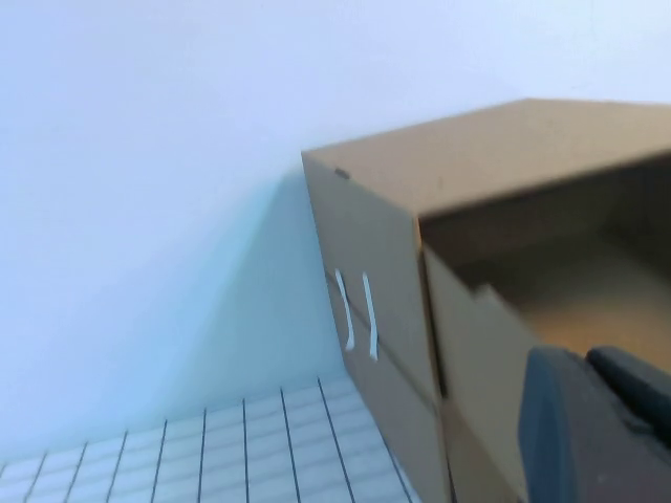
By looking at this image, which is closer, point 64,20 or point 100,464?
point 64,20

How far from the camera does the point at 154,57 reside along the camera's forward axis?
50.7 cm

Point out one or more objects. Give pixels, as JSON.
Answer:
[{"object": "drawer wall", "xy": [477, 346]}]

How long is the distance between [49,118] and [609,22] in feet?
1.582

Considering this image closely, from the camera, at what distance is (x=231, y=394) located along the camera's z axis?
0.636 m

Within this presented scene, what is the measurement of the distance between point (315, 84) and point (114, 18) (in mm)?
163

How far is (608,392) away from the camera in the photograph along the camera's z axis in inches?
3.74

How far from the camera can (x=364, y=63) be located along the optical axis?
537mm

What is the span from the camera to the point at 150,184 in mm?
544

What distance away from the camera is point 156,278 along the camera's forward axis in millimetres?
577

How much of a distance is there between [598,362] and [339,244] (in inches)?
14.77

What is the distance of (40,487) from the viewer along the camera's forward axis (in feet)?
1.895

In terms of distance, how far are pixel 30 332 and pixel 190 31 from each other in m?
0.300

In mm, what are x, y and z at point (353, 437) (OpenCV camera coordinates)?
(22, 157, 559)

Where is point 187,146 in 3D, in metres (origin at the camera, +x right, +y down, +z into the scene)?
(-0.119, -0.096, 0.537)

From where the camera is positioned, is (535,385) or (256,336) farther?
(256,336)

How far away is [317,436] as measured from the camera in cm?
57.1

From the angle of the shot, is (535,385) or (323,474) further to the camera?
(323,474)
